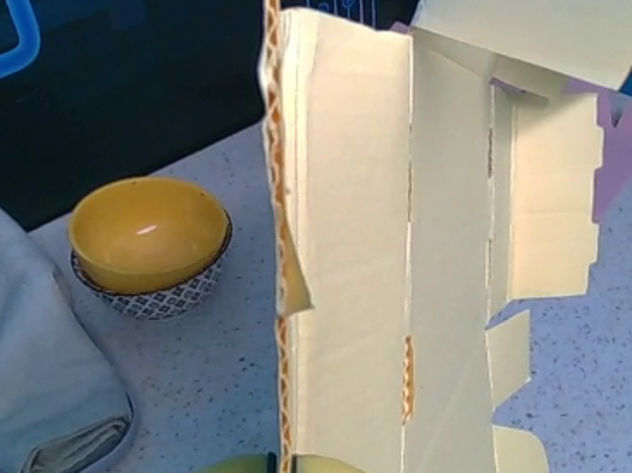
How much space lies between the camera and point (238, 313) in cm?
50.4

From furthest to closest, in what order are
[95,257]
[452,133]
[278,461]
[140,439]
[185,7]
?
[185,7]
[95,257]
[140,439]
[452,133]
[278,461]

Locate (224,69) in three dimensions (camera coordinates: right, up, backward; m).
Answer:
(-0.091, 0.166, -0.668)

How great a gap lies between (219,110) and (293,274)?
61.8cm

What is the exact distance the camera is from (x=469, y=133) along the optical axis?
17.0 cm

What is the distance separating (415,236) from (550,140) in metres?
0.16

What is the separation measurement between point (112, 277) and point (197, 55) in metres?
0.29

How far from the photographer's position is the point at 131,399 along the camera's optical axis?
0.45m

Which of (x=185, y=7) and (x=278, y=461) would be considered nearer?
(x=278, y=461)

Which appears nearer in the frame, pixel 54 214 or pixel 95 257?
pixel 95 257

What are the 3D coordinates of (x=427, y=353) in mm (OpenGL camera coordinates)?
(25, -26, -150)

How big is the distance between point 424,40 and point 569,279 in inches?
7.92

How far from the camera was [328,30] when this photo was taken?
102 mm

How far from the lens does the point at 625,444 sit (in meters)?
0.40

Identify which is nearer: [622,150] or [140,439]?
[140,439]

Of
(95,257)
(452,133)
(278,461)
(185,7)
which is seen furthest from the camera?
(185,7)

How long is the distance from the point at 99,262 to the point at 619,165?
0.46 metres

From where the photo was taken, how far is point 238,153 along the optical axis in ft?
2.21

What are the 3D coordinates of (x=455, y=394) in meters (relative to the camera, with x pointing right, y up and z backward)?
(0.035, -0.040, -0.170)

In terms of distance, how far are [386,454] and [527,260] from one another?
192mm

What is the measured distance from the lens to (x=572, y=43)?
4.81 inches

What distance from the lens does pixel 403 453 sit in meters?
0.14

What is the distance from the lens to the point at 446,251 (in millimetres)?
159
